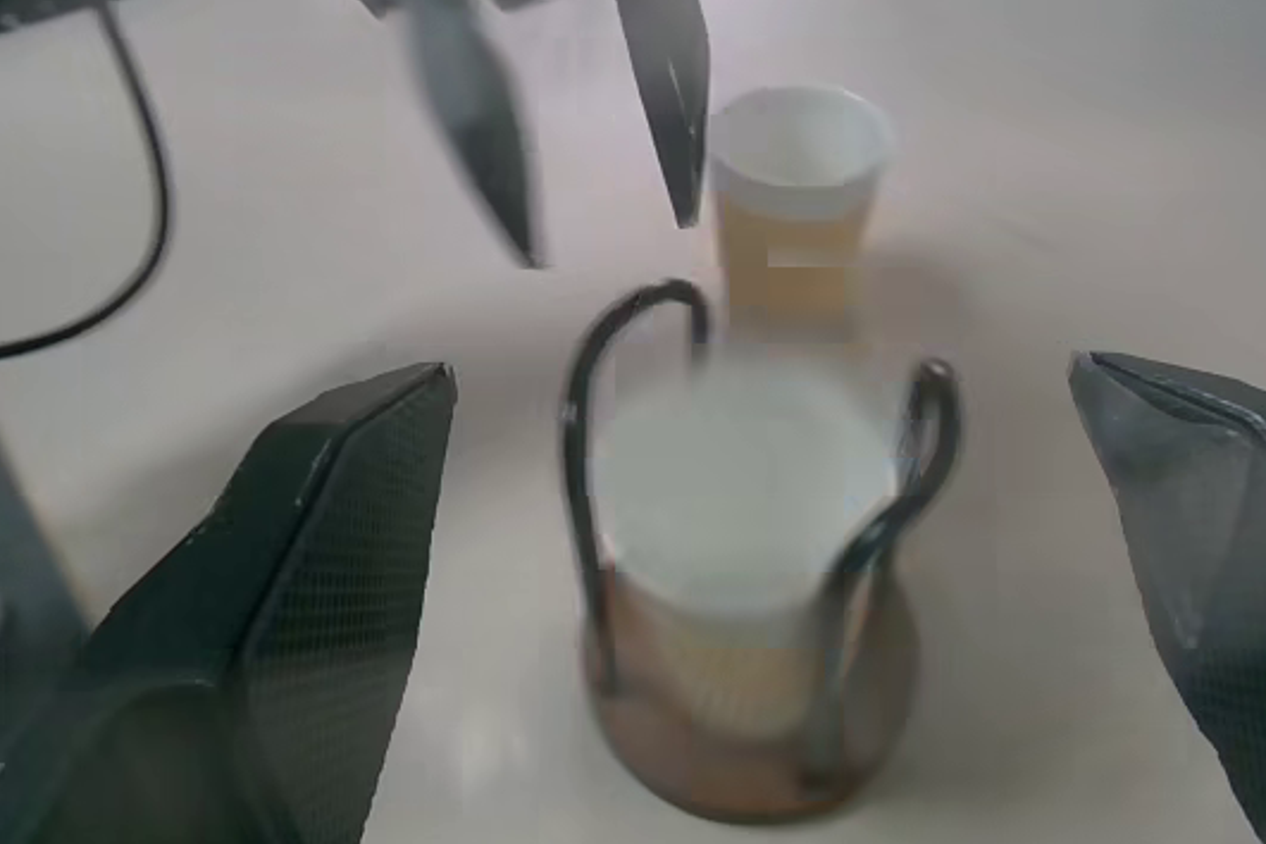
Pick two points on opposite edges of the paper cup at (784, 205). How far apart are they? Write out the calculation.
Actual span ≈ 5.6 cm
Edge pixels: (718, 205), (871, 205)
Span in the image = 871 - 718 = 153 px
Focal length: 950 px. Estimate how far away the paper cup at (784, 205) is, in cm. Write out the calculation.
Distance from the camera = focal length * actual span / span in the image = 950 * 5.6 / 153 = 34.8 cm
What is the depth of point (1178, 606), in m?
0.082
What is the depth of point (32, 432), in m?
0.361
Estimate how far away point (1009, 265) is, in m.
0.413
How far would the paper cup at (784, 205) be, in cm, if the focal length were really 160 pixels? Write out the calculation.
Distance from the camera = focal length * actual span / span in the image = 160 * 5.6 / 153 = 5.9 cm
